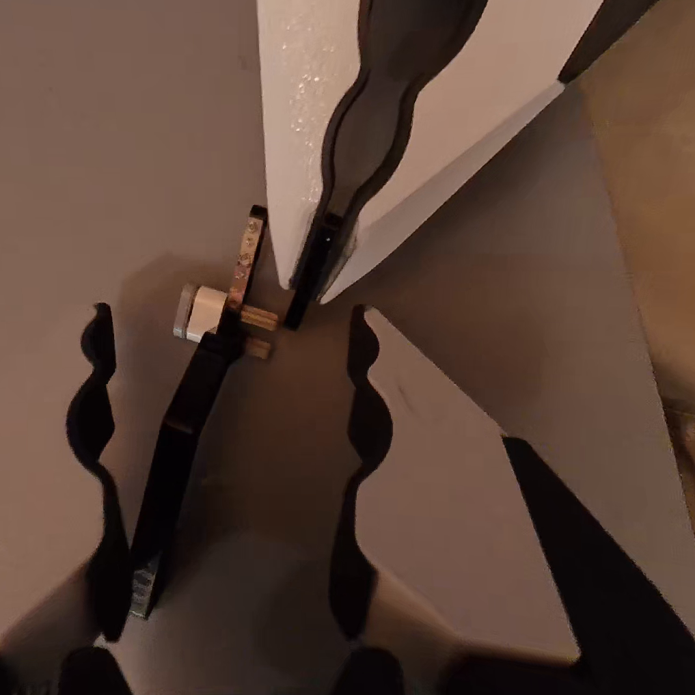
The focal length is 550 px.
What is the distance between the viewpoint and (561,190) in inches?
6.86

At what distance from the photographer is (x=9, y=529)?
0.066 m

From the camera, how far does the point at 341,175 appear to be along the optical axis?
0.169m

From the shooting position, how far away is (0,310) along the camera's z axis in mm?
146

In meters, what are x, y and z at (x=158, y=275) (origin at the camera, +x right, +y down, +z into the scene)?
(-0.057, -0.021, 0.155)

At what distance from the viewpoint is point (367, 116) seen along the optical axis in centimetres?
17.6

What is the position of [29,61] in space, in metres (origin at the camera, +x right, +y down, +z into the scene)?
(-0.106, -0.095, 0.169)

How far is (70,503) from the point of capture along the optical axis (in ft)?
0.235

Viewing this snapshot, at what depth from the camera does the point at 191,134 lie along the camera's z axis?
0.168 meters

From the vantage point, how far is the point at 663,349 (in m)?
0.226

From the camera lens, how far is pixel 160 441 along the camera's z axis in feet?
0.382

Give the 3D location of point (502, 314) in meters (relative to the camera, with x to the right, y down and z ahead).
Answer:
(0.040, -0.009, 0.163)
